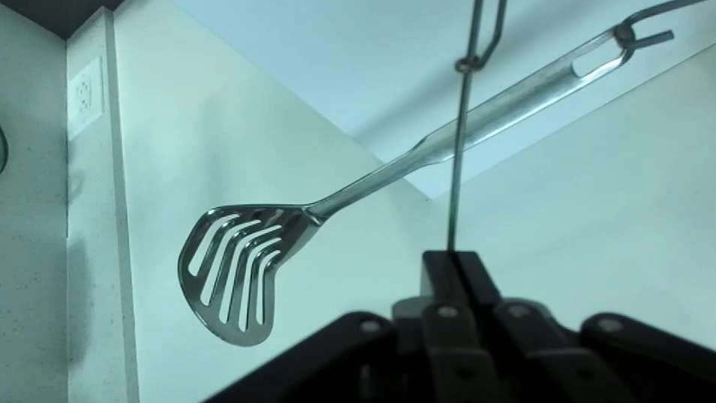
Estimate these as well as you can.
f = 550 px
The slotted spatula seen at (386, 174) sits 0.318 m from the camera.
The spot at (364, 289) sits 0.499 m from the camera.
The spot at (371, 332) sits 0.115 m from the camera.
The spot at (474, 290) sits 0.139 m from the camera.
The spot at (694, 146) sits 0.387 m from the camera.
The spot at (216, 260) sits 0.357 m from the camera.
